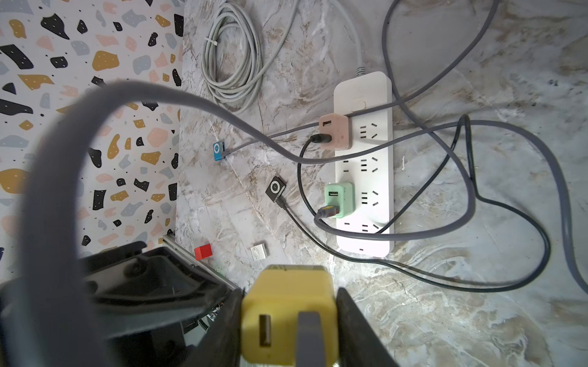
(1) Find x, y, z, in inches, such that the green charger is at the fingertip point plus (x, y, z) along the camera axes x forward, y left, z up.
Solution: (6.3, -2.4, 1.3)
